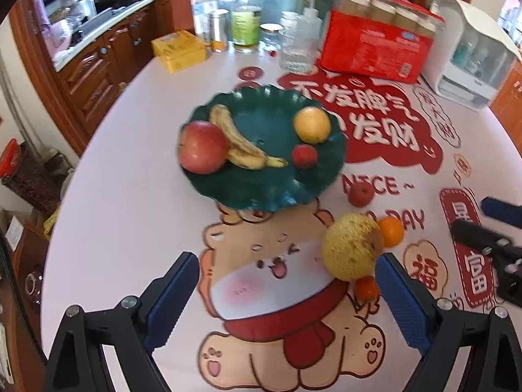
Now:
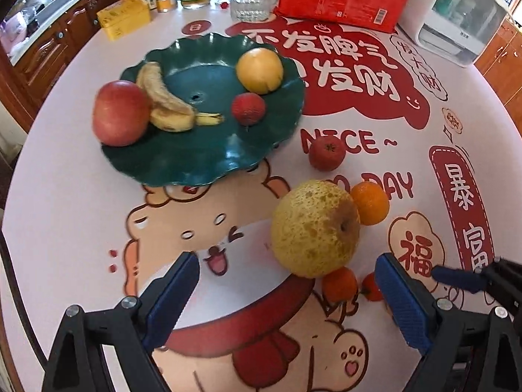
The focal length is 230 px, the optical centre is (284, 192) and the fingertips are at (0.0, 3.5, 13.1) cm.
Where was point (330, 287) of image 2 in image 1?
[359, 290]
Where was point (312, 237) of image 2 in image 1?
[353, 250]
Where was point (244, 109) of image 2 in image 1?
[303, 157]
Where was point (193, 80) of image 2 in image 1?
[256, 126]
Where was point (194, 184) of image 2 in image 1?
[263, 210]
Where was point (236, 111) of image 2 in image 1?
[296, 158]
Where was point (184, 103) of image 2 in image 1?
[255, 147]
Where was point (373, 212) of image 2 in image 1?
[392, 238]
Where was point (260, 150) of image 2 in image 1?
[314, 189]
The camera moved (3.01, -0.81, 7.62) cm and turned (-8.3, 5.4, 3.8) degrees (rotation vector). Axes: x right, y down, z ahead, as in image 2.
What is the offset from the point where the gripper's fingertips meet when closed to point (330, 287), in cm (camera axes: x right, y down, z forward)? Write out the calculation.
Same point in image 1: (359, 290)
Lens distortion: too large to triangulate
Depth by eye ≈ 16.4 cm
Right of the camera ≈ 3.6 cm
Down from the camera ≈ 7.3 cm
Offset = (right, down, depth) - fingertips = (3.6, 7.3, 16.4) - (0.0, 3.5, 13.1) = (3.6, 3.8, 3.3) cm
Between the fingers? no
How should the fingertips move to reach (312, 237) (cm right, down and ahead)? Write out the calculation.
Same point in image 1: (353, 250)
Lens distortion: too large to triangulate
Depth by eye ≈ 13.9 cm
Right of the camera = (x - centre x) * depth / focal length = (312 - 284) * 13.9 / 230 = 1.7 cm
Down from the camera = (y - centre y) * depth / focal length = (237 - 192) * 13.9 / 230 = 2.7 cm
Offset = (right, down, depth) - fingertips = (1.7, 2.7, 13.9) - (0.0, 3.5, 13.1) = (1.7, -0.8, 0.8) cm
Between the fingers? maybe
